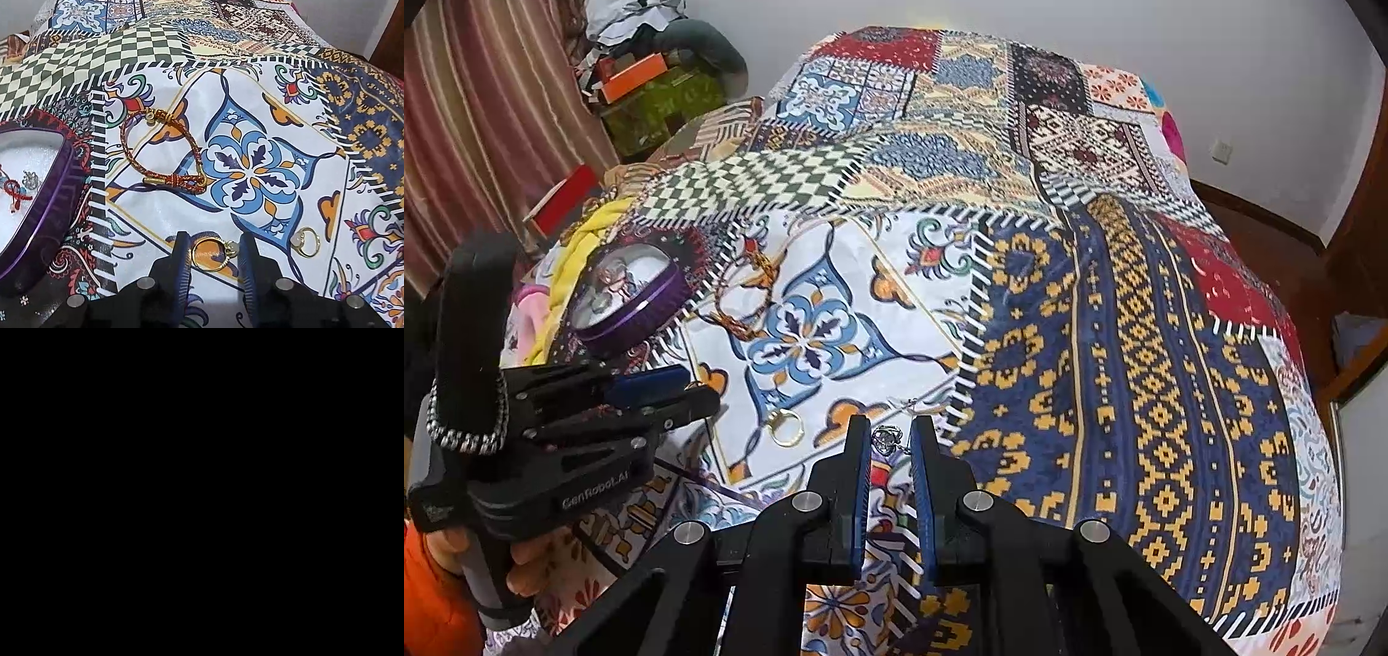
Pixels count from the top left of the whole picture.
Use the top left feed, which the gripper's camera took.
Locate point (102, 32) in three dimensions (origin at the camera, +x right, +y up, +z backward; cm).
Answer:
(-20.7, 27.4, -39.8)

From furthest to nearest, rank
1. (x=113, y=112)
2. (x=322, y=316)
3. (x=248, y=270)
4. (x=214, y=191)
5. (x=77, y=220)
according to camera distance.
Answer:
(x=113, y=112)
(x=214, y=191)
(x=77, y=220)
(x=248, y=270)
(x=322, y=316)

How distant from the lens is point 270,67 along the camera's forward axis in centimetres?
19.7

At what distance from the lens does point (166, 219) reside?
127 millimetres

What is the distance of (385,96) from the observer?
0.590 ft

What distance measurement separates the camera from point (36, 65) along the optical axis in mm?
192

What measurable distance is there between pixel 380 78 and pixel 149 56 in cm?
24.6

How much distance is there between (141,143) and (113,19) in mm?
437

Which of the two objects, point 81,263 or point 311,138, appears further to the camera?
point 311,138

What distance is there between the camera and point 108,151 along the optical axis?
0.152 metres

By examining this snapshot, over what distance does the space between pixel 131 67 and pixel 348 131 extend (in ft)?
0.662

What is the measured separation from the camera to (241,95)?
17.7 centimetres

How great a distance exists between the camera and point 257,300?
0.229ft

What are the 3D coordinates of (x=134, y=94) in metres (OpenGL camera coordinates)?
(-0.052, 0.054, -0.170)

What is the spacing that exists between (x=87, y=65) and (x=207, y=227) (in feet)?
0.573

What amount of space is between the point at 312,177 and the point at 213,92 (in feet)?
0.319

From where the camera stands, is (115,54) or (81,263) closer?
(81,263)

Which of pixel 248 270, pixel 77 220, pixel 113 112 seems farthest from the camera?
pixel 113 112

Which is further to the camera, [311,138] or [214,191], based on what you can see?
[311,138]

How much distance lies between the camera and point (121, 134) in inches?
6.28

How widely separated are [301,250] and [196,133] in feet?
0.336

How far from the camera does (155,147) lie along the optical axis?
15.5 centimetres

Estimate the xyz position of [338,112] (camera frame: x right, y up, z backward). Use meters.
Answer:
(0.134, 0.054, -0.201)
